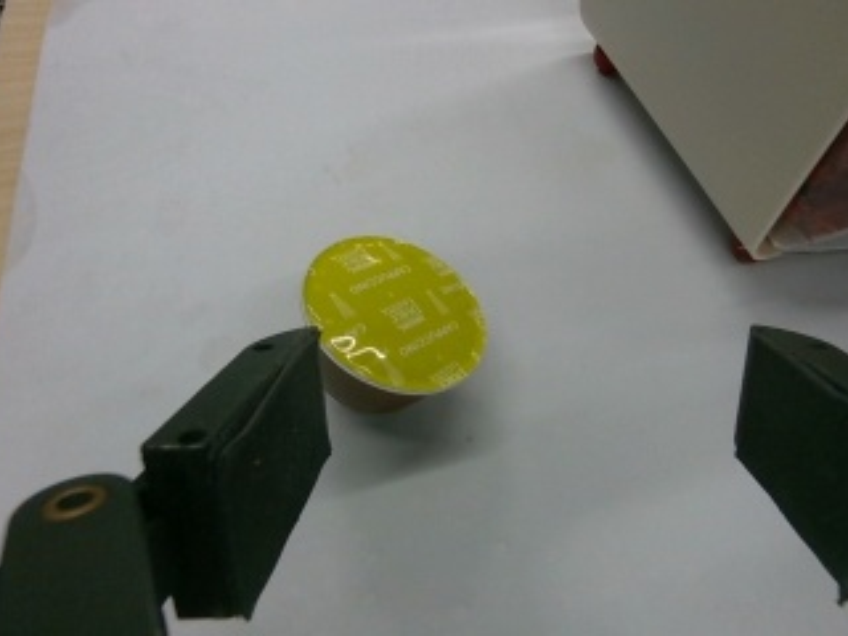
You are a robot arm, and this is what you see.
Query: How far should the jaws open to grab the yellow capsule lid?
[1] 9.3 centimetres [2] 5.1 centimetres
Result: [2]
